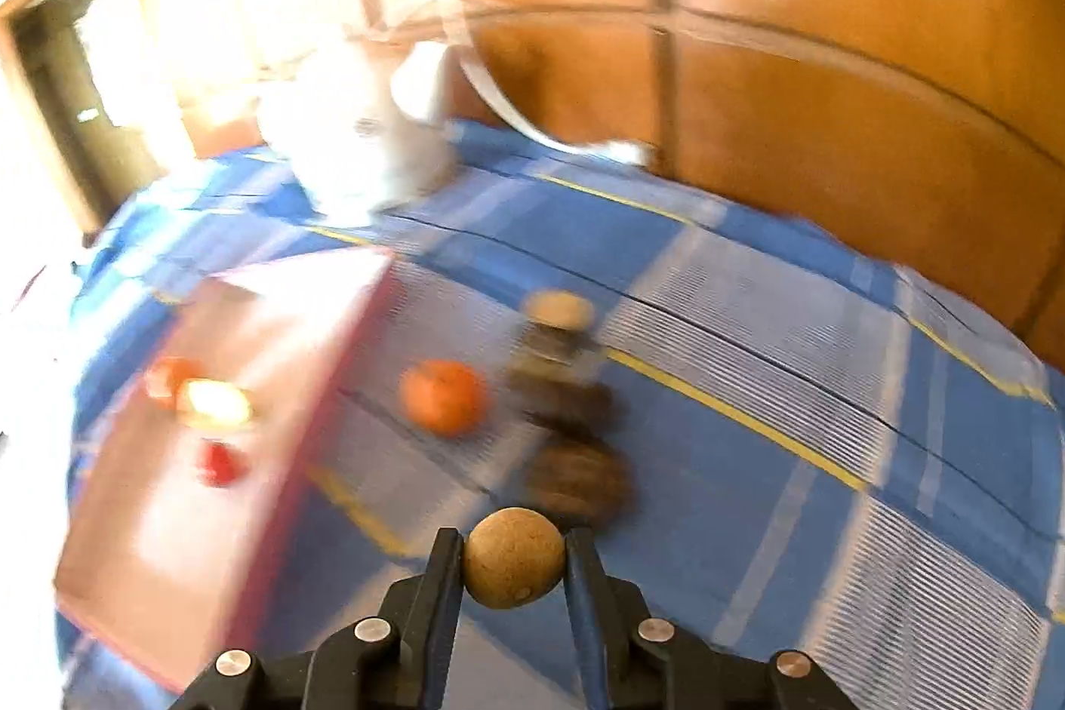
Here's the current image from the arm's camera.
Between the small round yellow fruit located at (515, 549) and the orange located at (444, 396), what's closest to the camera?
The small round yellow fruit
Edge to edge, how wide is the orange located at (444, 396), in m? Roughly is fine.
About 0.04 m
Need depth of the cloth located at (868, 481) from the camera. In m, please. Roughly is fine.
About 0.19 m
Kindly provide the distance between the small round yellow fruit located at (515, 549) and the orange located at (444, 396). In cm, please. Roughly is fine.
About 12 cm
